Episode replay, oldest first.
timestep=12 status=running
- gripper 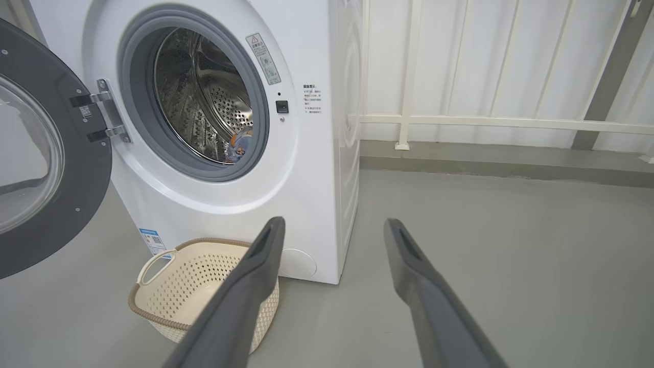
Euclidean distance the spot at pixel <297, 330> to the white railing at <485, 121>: 104.6 cm
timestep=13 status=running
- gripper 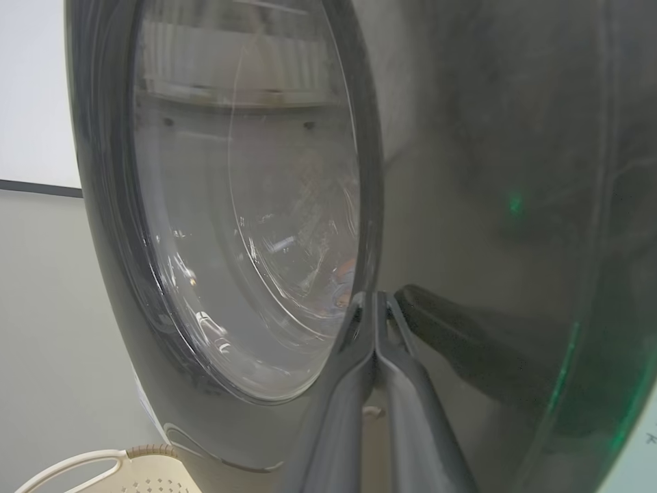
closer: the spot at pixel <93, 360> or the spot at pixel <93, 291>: The spot at pixel <93, 360>
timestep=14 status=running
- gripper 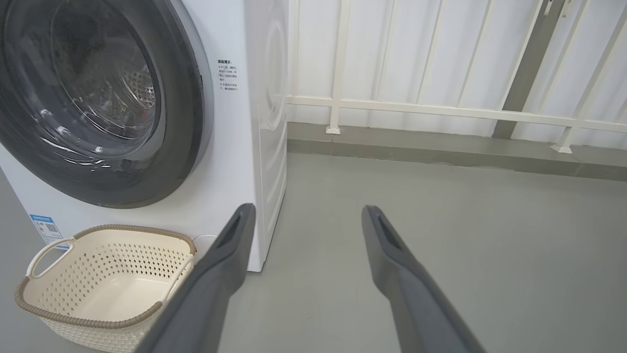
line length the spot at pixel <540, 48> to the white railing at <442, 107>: 43.4 cm
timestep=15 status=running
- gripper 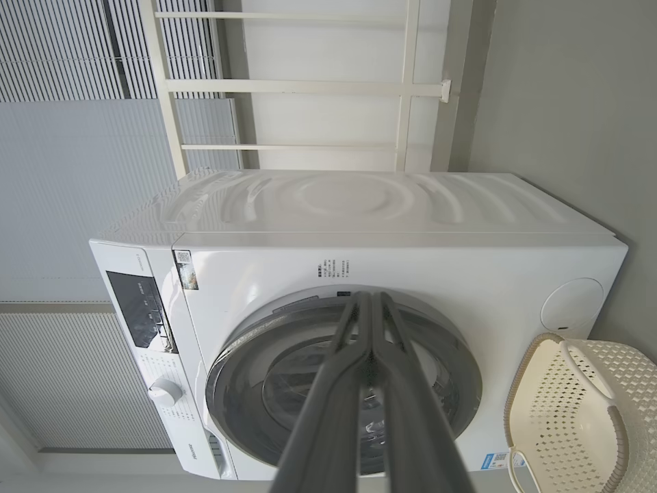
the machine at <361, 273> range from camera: 47.8 cm
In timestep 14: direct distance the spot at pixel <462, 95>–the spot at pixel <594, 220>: 61.3 cm
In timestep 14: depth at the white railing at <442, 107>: 114.0 cm
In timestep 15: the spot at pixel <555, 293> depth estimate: 47.8 cm
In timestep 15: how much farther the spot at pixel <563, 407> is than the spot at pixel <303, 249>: 10.5 cm
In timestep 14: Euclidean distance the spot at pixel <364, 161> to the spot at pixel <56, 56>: 103.1 cm
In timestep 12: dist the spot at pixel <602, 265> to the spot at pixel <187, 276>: 106.2 cm
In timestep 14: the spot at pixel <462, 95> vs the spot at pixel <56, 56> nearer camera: The spot at pixel <56, 56>
